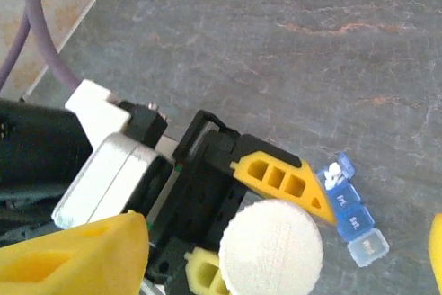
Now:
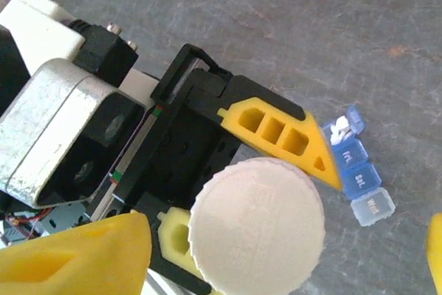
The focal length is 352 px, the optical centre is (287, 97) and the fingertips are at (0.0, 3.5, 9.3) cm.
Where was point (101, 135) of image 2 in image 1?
[146, 190]
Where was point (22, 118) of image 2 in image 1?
[93, 179]
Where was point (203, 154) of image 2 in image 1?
[216, 201]
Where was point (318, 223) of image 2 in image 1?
[317, 247]
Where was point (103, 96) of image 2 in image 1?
[151, 159]
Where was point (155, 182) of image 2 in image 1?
[180, 227]
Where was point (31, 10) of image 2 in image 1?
[92, 96]
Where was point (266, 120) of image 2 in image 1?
[270, 170]
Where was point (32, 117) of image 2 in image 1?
[100, 178]
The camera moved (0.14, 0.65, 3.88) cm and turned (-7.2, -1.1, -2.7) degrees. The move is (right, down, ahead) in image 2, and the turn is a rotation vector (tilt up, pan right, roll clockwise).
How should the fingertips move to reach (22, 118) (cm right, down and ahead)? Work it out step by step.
In image 1: (93, 179)
Lens distortion: small
With the camera's turn undone = (93, 179) rotated by (7.2, 1.1, 2.7) degrees = (103, 124)
Shift in x = 103 - 22 = 81 px
Pixels from centre = 103 - 287 = -184 px
Depth = (focal length · move right - pixels from centre · move ahead) / shift = (352 · 0.14 - (-184) · 3.88) / 81 = (49.28 - (-713.92)) / 81 = 763.2 / 81 = 9.4 cm
Right of the camera = (x - centre x) · depth / focal length = (22 - 287) · 9.4 / 352 = -7.1 cm
Down from the camera = (y - centre y) · depth / focal length = (118 - 97) · 9.4 / 352 = 0.6 cm
Offset = (right, down, depth) - fingertips = (-7.1, 0.6, 9.4) - (0.0, 3.5, 9.3) = (-7.1, -2.9, 0.1) cm
Would closing now pinch that exact spot? no
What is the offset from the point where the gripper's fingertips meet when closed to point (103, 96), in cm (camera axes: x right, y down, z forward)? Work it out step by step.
In image 1: (151, 159)
Lens distortion: small
With the camera's turn undone = (151, 159) rotated by (7.2, 1.1, 2.7) degrees = (159, 108)
Shift in x = 159 - 103 = 56 px
Pixels from centre = 159 - 287 = -128 px
Depth = (focal length · move right - pixels from centre · move ahead) / shift = (352 · 0.14 - (-128) · 3.88) / 56 = (49.28 - (-496.64)) / 56 = 545.92 / 56 = 9.7 cm
Right of the camera = (x - centre x) · depth / focal length = (103 - 287) · 9.7 / 352 = -5.1 cm
Down from the camera = (y - centre y) · depth / focal length = (96 - 97) · 9.7 / 352 = 0.0 cm
Offset = (right, down, depth) - fingertips = (-5.1, 0.0, 9.7) - (0.0, 3.5, 9.3) = (-5.1, -3.5, 0.4) cm
Would closing now pinch that exact spot? no
